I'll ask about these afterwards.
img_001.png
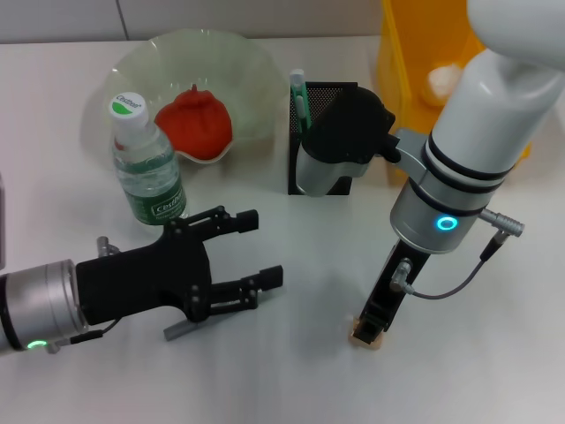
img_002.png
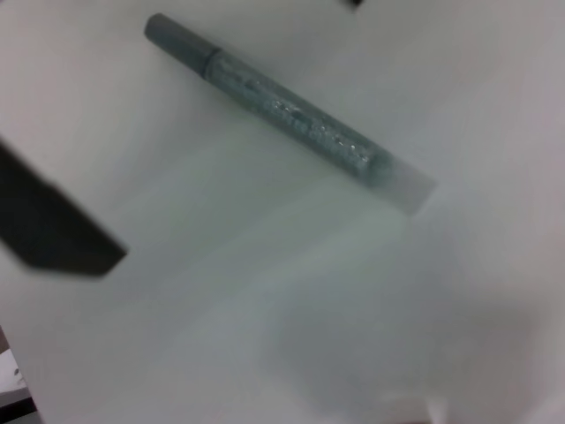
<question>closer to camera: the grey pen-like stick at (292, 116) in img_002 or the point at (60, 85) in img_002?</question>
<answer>grey pen-like stick at (292, 116) in img_002</answer>
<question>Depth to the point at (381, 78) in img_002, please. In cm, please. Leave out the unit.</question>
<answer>20.4</answer>
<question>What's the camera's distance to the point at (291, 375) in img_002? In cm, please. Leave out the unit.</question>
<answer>20.2</answer>
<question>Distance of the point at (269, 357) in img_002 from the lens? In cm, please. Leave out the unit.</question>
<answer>20.5</answer>
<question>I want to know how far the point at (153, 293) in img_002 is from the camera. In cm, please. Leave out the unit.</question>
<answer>21.8</answer>
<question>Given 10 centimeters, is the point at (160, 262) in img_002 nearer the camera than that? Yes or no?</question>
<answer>No.</answer>
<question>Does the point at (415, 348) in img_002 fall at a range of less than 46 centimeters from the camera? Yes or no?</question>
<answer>Yes.</answer>
